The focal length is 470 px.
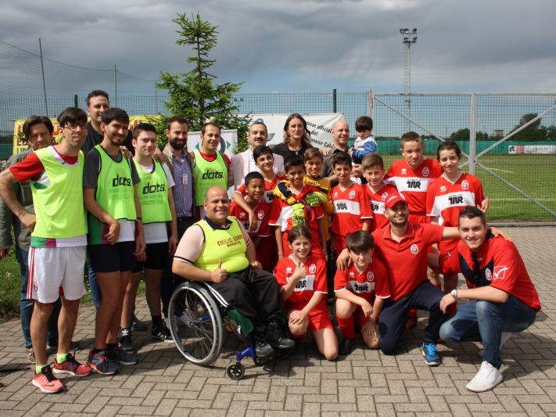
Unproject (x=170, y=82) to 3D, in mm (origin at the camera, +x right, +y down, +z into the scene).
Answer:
(-1750, -2044, 7648)

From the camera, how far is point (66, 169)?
339 centimetres

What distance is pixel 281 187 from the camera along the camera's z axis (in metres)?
4.37

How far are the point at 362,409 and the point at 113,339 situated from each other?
205cm

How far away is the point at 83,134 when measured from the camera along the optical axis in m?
3.42

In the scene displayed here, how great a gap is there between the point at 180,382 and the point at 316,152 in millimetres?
2335

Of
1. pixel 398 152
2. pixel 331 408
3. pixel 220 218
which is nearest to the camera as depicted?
pixel 331 408

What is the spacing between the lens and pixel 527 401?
3.13 metres

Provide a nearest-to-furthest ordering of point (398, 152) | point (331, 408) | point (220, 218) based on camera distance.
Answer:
point (331, 408) → point (220, 218) → point (398, 152)

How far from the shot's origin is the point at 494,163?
11771 mm

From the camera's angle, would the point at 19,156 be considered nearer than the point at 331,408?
No

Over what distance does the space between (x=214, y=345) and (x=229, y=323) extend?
0.66 feet

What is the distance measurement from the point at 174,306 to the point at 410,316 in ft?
7.39

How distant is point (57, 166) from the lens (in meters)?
3.35

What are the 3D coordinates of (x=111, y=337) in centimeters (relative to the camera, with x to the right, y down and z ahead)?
(-135, 105, 383)

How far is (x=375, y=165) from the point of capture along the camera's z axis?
14.6ft

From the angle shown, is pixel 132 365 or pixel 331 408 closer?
pixel 331 408

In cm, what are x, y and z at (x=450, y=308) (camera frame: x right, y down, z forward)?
(144, 84, 389)

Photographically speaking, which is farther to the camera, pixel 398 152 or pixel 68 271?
pixel 398 152

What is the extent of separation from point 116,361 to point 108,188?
4.70 ft

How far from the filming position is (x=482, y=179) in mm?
22035

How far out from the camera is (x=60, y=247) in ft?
11.1

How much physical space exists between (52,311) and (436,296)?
3.18 meters
